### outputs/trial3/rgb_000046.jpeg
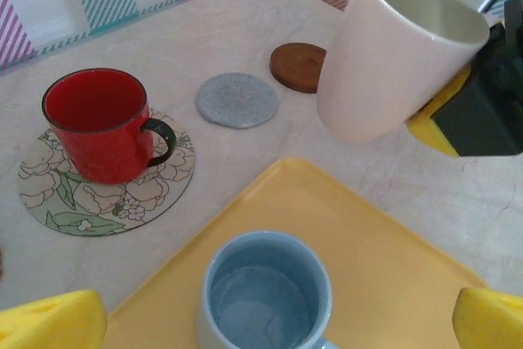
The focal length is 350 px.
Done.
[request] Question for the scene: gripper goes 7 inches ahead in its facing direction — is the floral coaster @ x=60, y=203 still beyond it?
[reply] Yes.
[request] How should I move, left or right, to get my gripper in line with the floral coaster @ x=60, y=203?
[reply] Left.
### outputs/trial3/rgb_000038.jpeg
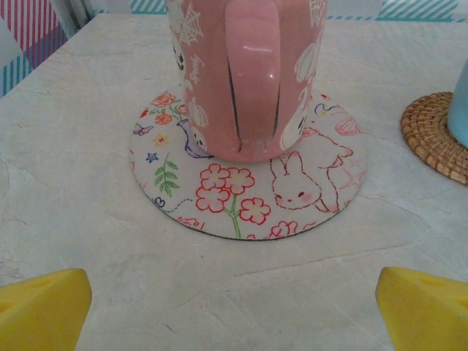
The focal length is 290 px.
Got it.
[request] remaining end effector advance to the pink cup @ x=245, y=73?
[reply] 1.5 inches.
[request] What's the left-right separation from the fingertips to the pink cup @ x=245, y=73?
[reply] 0.2 inches right.
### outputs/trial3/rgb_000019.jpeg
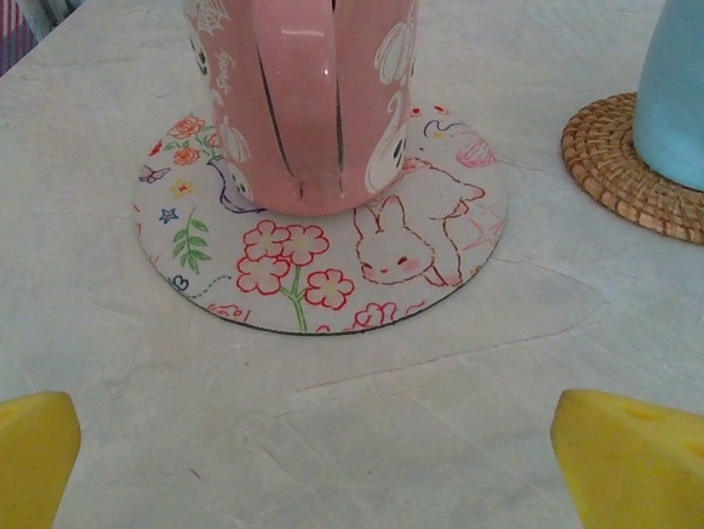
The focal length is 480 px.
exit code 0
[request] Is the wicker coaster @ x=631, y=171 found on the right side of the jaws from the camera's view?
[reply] Yes.
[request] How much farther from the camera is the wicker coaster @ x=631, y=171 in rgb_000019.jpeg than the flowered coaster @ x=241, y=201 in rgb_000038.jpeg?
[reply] 1.2 inches.
